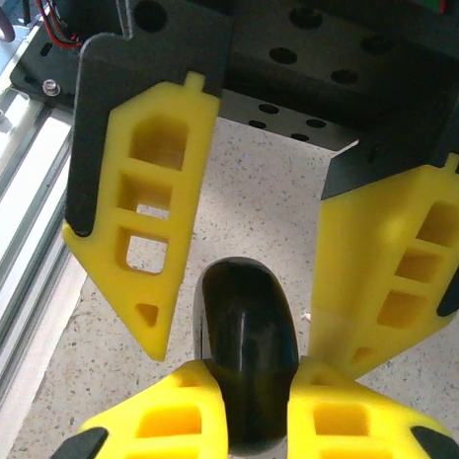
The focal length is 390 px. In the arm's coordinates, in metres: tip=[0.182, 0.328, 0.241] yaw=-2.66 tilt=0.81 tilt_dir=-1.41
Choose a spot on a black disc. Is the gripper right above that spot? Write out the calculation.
Black disc: at (242, 326)
Where the gripper would land: (256, 384)
Error right in the picture: about -0.008 m
Error up in the picture: about 0.013 m
Picture right, in the arm's axes = (cos(yaw), sin(yaw)) = (cos(-2.66), sin(-2.66)) = (-0.886, -0.463)
Picture up, in the arm's axes = (-sin(yaw), cos(yaw)) = (0.463, -0.886)
Move = error right * picture right + error up * picture up = -0.008 * (-0.886, -0.463) + 0.013 * (0.463, -0.886) = (0.013, -0.008) m
New position = tip + move = (0.182, 0.328) + (0.013, -0.008) = (0.195, 0.320) m
Length of the move = sqrt(0.013^2 + (-0.008)^2) = 0.015 m
Lined up (within 0.02 m)? 0.015 < 0.02, so yes
